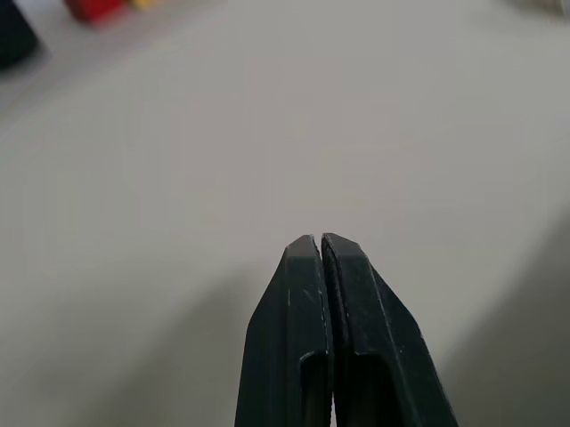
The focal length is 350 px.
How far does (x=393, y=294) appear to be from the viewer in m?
0.069

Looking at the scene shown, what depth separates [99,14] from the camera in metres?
0.329

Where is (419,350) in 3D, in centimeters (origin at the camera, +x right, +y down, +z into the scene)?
(2.3, 2.3, 6.0)

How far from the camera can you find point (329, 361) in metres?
0.059

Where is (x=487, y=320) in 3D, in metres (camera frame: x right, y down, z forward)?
(0.069, 0.036, 0.119)

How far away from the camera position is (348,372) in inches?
2.39

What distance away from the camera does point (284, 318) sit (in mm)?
64

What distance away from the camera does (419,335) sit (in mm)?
62

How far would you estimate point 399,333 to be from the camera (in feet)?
0.203

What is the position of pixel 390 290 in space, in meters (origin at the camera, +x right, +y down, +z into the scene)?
(0.021, 0.015, 0.070)

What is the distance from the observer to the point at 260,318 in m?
0.066

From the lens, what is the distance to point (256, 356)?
0.060m
